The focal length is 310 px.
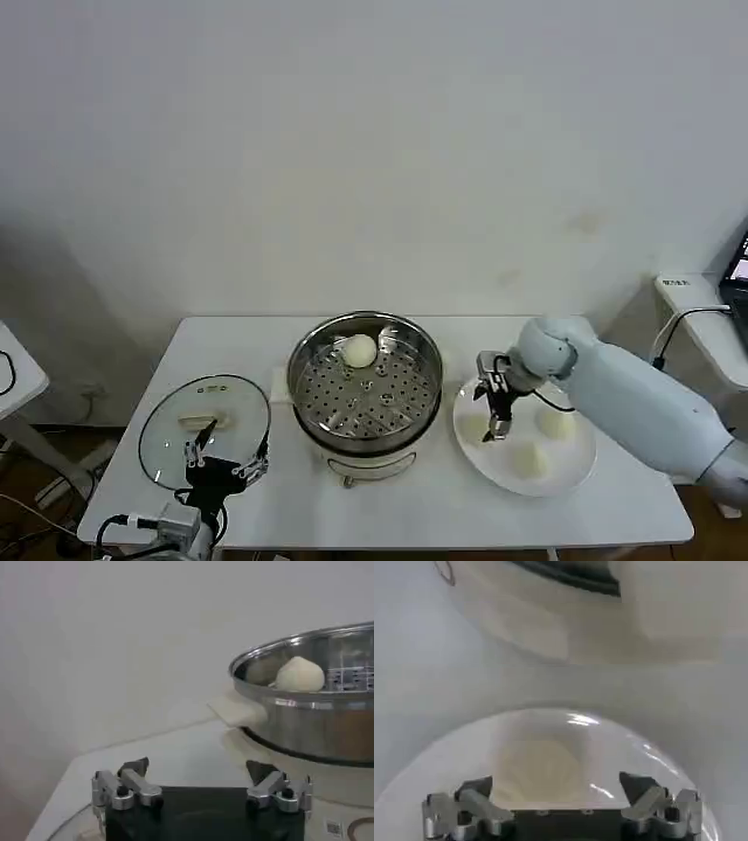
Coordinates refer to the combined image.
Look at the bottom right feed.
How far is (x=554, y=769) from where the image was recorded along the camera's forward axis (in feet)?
0.851

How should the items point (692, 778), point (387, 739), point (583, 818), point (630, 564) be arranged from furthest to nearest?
point (692, 778) → point (387, 739) → point (583, 818) → point (630, 564)

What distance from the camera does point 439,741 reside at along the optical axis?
0.774 feet

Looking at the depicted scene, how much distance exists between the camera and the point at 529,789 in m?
0.256

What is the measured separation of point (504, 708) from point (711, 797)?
20.8 cm

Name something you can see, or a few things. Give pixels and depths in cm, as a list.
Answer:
- bun [538,764]: 25.7 cm

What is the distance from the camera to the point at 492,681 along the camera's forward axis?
0.911ft

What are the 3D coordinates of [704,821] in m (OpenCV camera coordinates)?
(0.121, 0.102, 0.267)

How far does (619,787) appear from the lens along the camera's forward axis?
0.269 metres

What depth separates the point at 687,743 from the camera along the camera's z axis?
0.977 ft

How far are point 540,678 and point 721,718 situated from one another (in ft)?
0.587

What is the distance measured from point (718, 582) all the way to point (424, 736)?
0.242 meters

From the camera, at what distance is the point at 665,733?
0.296 metres

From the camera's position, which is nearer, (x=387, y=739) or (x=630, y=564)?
(x=630, y=564)

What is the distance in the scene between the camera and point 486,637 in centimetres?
28.4

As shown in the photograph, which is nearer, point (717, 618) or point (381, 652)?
point (717, 618)

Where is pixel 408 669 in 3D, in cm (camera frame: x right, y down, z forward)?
(-13.5, -2.8, 26.8)

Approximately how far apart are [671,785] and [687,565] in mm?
211
